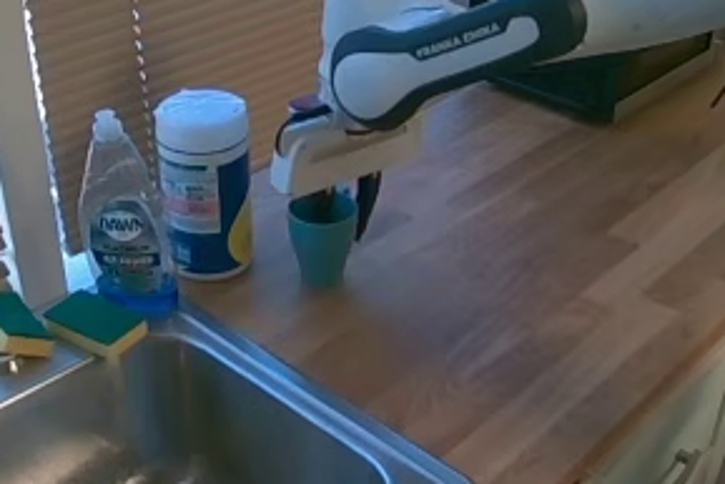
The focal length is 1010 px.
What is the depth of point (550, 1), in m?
0.817
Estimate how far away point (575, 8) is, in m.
0.814
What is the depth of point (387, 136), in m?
1.146
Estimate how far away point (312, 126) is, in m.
1.081
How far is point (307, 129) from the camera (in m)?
1.076
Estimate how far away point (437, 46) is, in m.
0.879
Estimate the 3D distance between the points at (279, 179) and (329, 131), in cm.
7.5
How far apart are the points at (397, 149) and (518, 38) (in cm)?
33.6
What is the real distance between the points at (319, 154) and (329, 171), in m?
0.029
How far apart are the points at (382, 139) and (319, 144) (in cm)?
9.2
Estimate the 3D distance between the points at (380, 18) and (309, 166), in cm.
17.8
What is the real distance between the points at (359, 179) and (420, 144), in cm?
8.1
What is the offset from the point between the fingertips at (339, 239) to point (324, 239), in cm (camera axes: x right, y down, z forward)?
-1.9, -0.1, -3.5
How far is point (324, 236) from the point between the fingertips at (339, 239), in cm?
4.2
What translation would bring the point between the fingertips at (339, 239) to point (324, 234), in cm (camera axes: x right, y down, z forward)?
-2.0, -0.7, -3.9
